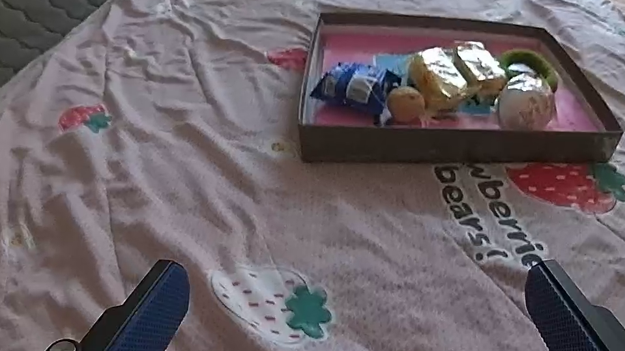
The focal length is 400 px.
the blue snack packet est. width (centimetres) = 6
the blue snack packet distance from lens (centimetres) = 37
